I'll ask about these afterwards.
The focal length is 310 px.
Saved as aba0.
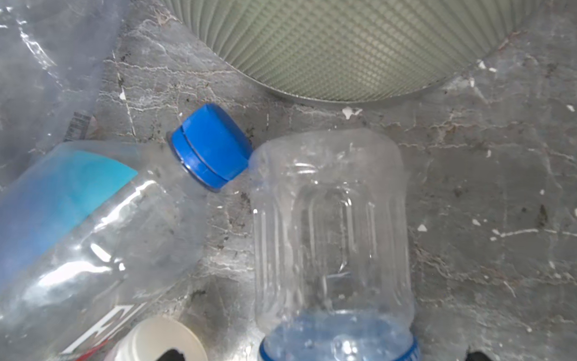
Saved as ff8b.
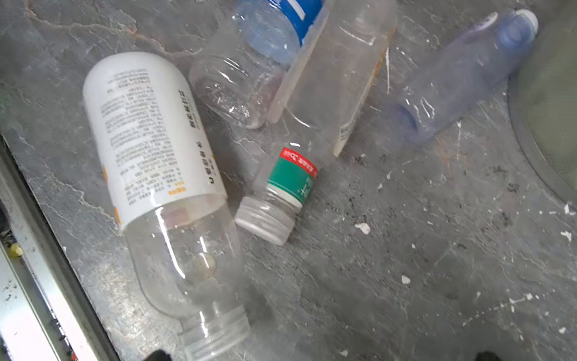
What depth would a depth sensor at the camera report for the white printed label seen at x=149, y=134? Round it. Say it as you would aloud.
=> twenty centimetres
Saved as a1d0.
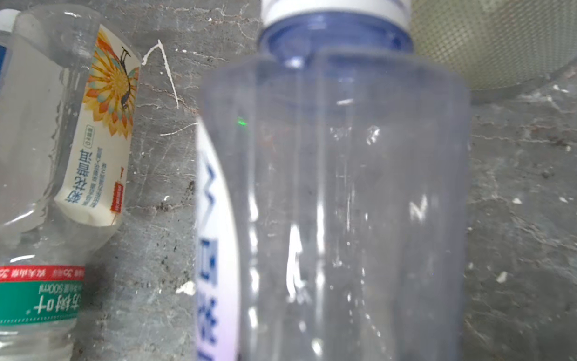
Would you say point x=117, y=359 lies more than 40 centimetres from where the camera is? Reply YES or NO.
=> NO
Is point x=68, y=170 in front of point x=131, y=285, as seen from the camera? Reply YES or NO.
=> YES
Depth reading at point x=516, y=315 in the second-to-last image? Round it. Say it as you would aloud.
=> twenty-four centimetres
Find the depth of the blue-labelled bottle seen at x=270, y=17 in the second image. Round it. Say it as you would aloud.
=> twenty-four centimetres
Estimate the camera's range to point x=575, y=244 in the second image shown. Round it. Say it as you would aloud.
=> twenty-six centimetres
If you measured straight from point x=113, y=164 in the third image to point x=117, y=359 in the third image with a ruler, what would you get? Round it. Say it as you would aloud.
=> eleven centimetres
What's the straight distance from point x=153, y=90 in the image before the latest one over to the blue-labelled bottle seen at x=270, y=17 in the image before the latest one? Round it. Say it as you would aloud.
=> ten centimetres
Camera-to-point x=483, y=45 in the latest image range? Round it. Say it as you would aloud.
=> fifteen centimetres
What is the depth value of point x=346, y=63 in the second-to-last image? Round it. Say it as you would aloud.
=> twenty-three centimetres
